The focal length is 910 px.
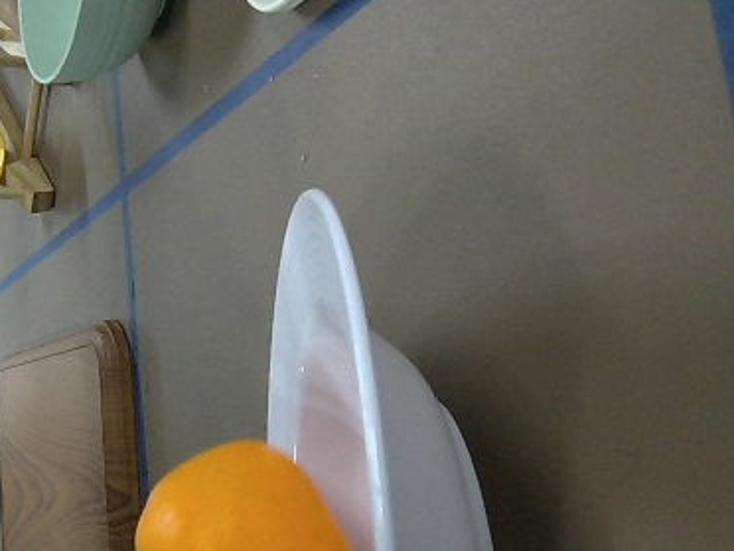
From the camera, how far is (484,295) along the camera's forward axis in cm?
27.8

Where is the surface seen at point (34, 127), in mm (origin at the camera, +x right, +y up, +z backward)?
(-259, 115, -693)

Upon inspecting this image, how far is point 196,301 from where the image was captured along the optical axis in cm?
45.8

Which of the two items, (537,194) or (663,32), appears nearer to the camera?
(663,32)

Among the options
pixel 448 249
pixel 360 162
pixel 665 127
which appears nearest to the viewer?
pixel 665 127

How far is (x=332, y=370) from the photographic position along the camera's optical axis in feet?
0.925

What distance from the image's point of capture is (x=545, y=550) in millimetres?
255

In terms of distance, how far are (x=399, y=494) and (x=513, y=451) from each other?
3.76 inches

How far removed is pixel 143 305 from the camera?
20.38 inches

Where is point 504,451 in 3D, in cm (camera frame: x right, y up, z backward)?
(4.0, -5.1, -27.0)

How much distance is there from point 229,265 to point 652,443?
0.798ft

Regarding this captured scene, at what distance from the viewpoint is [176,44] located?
1.551ft

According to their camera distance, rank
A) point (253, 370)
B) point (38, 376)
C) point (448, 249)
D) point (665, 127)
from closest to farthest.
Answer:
point (665, 127)
point (448, 249)
point (253, 370)
point (38, 376)

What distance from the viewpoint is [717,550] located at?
21.3cm

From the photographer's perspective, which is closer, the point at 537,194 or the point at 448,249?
the point at 537,194

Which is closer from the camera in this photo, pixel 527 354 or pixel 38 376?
pixel 527 354

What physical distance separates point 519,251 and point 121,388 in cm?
33.4

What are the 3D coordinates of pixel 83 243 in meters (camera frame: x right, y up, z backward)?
(-0.192, 0.021, -0.607)

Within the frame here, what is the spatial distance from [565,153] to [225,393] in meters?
0.234

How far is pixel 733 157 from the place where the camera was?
21.1cm

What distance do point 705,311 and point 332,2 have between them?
19.7cm

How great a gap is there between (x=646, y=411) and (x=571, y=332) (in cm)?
3.0

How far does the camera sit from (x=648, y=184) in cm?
23.0
